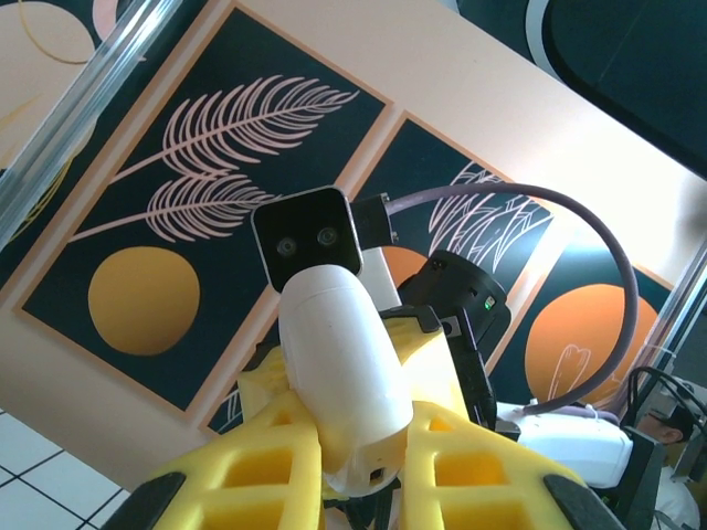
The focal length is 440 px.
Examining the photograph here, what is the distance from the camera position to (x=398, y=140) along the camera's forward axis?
753 millimetres

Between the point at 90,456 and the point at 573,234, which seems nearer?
the point at 90,456

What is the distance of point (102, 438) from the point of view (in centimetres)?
68.0

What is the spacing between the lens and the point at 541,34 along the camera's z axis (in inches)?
91.53

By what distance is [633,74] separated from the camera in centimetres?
224.9

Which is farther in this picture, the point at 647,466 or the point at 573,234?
the point at 573,234

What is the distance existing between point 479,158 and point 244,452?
768mm

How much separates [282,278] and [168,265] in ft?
1.908

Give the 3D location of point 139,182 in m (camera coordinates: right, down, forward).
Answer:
(-0.349, -0.140, 0.716)

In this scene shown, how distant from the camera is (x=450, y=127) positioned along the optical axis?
76.4 cm

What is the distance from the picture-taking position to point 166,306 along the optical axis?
0.707 metres

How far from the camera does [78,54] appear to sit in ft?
2.165

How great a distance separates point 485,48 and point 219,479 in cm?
87.6

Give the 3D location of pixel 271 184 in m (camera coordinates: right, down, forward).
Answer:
(-0.134, -0.138, 0.732)

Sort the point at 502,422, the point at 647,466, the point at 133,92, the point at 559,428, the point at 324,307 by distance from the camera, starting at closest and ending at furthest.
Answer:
the point at 324,307 → the point at 502,422 → the point at 559,428 → the point at 647,466 → the point at 133,92

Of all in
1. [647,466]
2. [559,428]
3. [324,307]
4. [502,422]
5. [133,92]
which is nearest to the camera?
[324,307]

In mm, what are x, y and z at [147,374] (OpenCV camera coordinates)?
(-327, 172, 696)

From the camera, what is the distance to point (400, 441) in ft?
0.261

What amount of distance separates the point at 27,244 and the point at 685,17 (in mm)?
2841

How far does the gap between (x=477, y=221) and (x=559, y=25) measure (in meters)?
2.155

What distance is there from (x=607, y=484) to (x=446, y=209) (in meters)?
0.470

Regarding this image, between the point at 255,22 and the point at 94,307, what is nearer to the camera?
the point at 94,307

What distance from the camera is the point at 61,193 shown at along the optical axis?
705 millimetres
